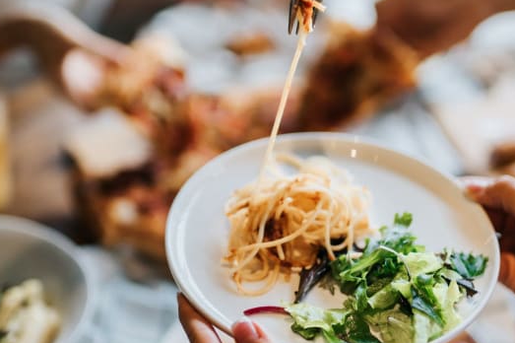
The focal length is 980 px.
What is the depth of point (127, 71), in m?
0.943
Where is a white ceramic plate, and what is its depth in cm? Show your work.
Location: (387, 195)
Opposite edges: (168, 245), (484, 213)
Size in the image = sqrt((484 - 168)**2 + (245 - 213)**2) = 318 px
True size ~ 20.2 cm
Distance from the camera = focal length * true size / size in the image = 980 * 20.2 / 318 = 62.3 cm
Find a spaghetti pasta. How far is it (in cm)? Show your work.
Location: (292, 220)
Opposite edges: (227, 261), (351, 181)
Size in the image = sqrt((351 - 227)**2 + (261 - 181)**2) = 148 px
True size ~ 9.0 cm
Distance from the camera = focal length * true size / size in the image = 980 * 9.0 / 148 = 59.6 cm
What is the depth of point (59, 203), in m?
0.933
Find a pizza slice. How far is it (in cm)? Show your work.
Location: (354, 77)
Opposite edges: (299, 117), (402, 41)
Size in the image = sqrt((402 - 299)**2 + (117 - 41)**2) = 128 px
True size ~ 12.7 cm
Distance from the camera = focal length * true size / size in the image = 980 * 12.7 / 128 = 97.2 cm
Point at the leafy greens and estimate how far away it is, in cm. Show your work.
Location: (387, 298)
Opposite edges: (292, 327), (485, 264)
Size in the image = sqrt((485 - 292)**2 + (327 - 264)**2) = 203 px
True size ~ 11.5 cm
Distance from the camera = focal length * true size / size in the image = 980 * 11.5 / 203 = 55.5 cm
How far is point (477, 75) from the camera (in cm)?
110.4
